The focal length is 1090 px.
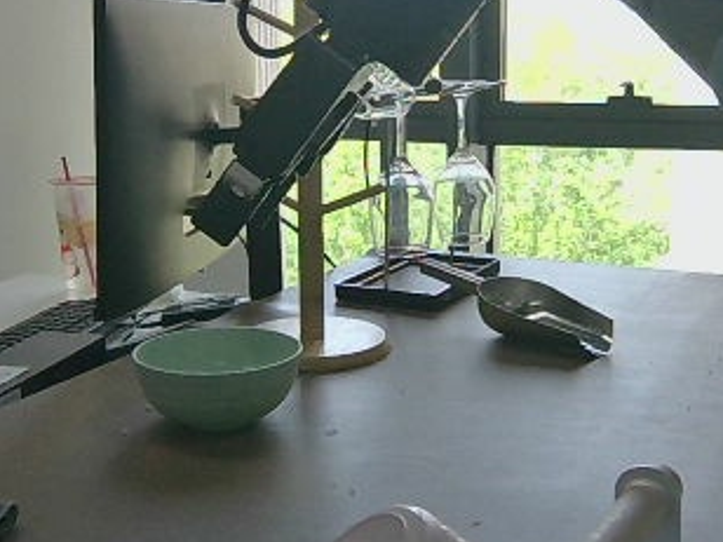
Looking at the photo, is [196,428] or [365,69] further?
[196,428]

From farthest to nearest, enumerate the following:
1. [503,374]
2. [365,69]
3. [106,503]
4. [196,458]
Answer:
1. [503,374]
2. [196,458]
3. [106,503]
4. [365,69]

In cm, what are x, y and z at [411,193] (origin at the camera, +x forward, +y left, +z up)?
(129.8, -6.0, 9.3)

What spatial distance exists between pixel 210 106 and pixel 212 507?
687 mm

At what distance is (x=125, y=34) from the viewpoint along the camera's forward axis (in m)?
1.076

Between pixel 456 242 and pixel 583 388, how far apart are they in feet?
1.620

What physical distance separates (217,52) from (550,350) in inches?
22.36

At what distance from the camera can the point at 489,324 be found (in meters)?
1.097

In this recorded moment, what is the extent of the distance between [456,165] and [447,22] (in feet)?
2.733

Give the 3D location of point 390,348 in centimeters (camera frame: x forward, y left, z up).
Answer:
(107.5, -2.9, -7.5)

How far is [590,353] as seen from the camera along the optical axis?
102.6 cm

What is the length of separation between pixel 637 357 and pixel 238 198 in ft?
1.923

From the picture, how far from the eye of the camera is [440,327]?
115.0cm

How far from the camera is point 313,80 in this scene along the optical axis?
1.733ft

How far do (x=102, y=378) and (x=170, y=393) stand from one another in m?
0.188

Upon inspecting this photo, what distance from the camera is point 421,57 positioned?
52.3cm

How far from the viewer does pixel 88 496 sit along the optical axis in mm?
748

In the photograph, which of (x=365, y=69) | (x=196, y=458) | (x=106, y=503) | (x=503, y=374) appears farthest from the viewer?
(x=503, y=374)

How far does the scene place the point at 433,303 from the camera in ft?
4.017

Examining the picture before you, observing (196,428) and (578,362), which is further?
(578,362)

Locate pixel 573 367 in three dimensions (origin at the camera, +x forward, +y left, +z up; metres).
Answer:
(1.001, -0.195, -0.088)

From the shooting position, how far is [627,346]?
106.4 centimetres
